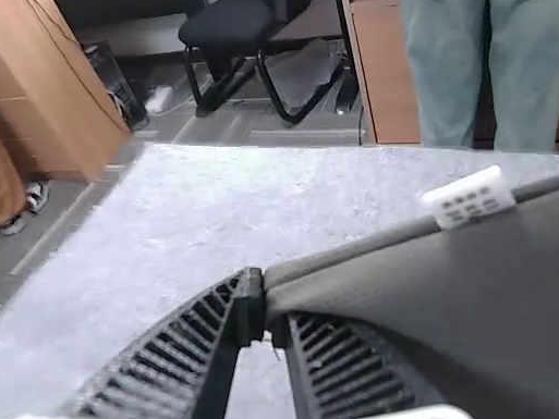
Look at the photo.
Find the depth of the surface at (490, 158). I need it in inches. 18.1 in
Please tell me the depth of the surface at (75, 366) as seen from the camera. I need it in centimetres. 41.7 cm
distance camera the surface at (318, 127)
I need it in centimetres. 177.1 cm
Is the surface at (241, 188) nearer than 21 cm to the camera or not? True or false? false
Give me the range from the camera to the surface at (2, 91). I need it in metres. 1.629 m
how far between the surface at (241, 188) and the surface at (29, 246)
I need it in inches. 58.6 in
